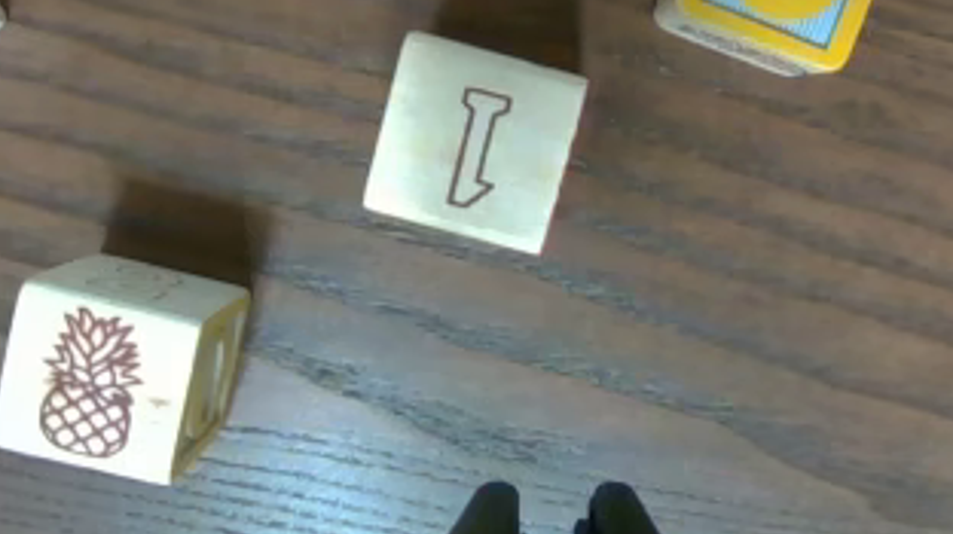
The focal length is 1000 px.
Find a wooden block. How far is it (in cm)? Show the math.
Location: (481, 126)
Endpoints: (386, 119), (563, 167)
Span in the image = √((563 - 386)² + (167 - 119)²) = 183 px
Actual span ≈ 2.9 cm
Depth = focal length × actual span / span in the image = 1000 × 2.9 / 183 = 15.8 cm
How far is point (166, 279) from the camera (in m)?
0.18
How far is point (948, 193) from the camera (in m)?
0.19
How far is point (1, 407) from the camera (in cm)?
16.1
